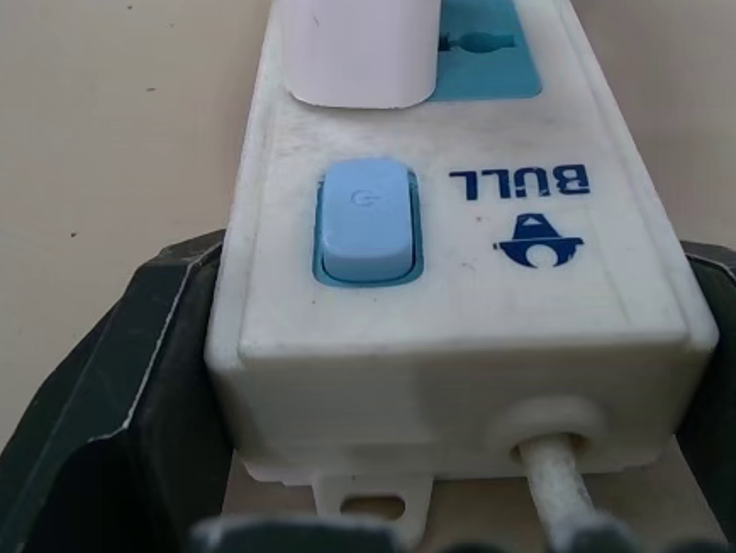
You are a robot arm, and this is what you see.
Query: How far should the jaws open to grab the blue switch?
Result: 1.2 centimetres.
